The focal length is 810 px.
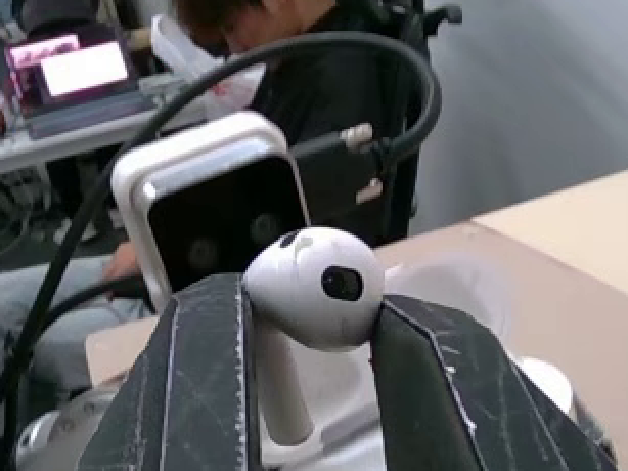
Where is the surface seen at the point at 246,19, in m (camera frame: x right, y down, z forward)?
(-0.100, -0.314, 1.185)

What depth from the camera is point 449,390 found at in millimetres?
73

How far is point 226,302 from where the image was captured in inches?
3.41

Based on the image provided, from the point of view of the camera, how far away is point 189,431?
65 mm

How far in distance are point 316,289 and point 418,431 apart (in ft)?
0.07

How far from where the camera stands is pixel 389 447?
0.09 m

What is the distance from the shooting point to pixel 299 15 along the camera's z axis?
1181 millimetres

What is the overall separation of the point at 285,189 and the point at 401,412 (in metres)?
0.13

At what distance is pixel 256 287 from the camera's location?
99 mm

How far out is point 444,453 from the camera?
0.07 meters

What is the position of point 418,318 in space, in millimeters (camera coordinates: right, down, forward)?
(11, 9, 87)

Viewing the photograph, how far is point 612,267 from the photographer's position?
65.2 centimetres

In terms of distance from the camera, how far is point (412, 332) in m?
0.09

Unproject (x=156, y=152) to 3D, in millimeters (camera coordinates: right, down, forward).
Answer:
(-41, -22, 209)
